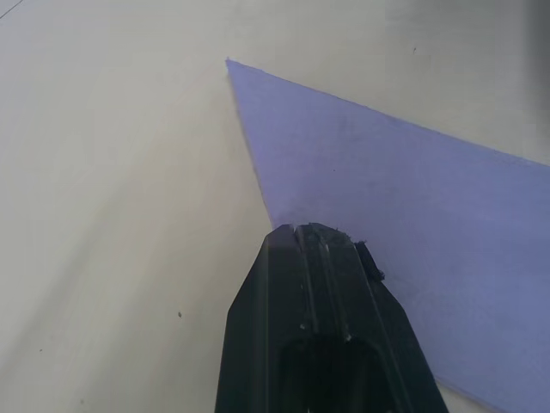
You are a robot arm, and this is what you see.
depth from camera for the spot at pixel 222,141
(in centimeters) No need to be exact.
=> 14 cm
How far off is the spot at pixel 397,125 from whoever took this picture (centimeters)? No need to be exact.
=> 13 cm
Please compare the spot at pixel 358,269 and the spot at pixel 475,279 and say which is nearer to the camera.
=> the spot at pixel 358,269
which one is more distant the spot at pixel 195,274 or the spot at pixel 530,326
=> the spot at pixel 195,274
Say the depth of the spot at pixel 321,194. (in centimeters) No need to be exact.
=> 12 cm
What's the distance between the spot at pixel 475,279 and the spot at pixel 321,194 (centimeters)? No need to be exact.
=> 5 cm
